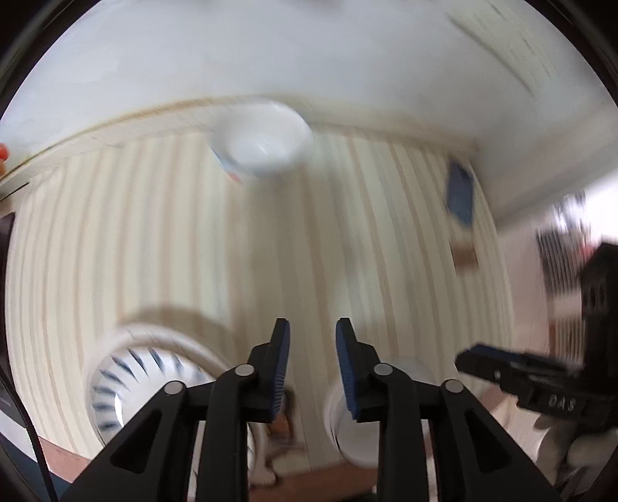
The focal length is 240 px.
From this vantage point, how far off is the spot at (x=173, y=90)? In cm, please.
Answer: It's 19.3 cm away.
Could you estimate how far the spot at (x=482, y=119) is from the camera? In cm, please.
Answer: I'd estimate 28.8 cm.
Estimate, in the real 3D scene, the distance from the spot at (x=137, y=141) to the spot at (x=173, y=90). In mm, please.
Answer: They're about 98 mm apart.
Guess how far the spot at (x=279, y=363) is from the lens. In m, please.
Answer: Roughly 0.089 m.
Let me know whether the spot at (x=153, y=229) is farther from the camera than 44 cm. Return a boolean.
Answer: False
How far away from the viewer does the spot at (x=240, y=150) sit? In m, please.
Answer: About 0.270 m.
